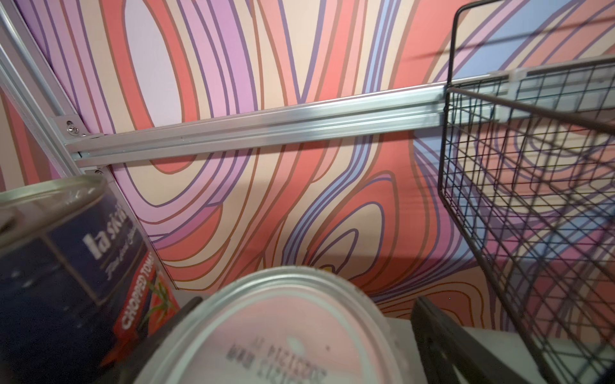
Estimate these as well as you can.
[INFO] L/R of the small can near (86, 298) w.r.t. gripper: left
